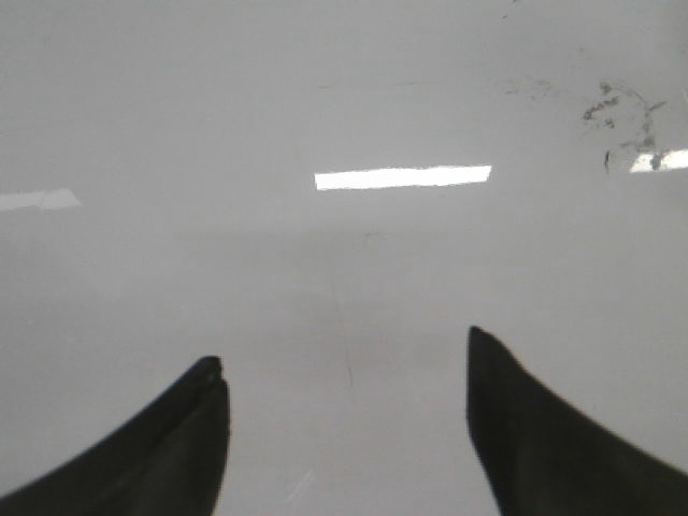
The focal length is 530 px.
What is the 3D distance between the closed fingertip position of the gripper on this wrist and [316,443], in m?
0.276

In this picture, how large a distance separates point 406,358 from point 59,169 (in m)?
0.271

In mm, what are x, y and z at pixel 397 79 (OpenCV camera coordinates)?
(37, -110, 351)

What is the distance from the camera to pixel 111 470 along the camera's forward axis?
0.237ft

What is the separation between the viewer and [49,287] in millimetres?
373

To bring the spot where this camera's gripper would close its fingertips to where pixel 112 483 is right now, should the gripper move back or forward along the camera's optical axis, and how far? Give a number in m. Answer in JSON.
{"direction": "back", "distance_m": 0.047}

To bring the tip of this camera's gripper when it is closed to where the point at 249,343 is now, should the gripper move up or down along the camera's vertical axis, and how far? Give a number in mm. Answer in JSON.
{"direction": "down", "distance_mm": 36}

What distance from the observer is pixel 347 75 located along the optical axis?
352 millimetres

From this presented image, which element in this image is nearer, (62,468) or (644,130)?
(62,468)

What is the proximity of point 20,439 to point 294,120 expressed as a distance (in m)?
0.299

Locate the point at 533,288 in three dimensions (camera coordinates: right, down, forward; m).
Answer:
(0.130, 0.029, 0.358)

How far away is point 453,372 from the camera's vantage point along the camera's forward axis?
363mm

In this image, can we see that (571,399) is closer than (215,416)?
No

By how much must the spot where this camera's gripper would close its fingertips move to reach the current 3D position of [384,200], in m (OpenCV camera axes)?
(0.026, -0.062, 0.240)

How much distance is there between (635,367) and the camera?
1.177ft

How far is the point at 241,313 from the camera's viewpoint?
367 millimetres

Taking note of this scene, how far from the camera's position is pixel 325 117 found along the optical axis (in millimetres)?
355

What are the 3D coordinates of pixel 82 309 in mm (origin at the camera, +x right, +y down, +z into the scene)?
(-181, 44, 373)

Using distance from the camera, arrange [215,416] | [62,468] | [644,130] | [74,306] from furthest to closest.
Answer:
[74,306], [644,130], [215,416], [62,468]

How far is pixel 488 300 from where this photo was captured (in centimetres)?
35.9

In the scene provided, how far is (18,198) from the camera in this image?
1.211ft

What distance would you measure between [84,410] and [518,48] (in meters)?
0.386

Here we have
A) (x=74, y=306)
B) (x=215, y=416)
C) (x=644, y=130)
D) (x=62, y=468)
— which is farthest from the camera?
(x=74, y=306)

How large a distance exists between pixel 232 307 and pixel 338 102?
0.157m

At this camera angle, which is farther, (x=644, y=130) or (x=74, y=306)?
(x=74, y=306)

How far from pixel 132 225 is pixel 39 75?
4.64 inches

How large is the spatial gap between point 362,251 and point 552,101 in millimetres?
158
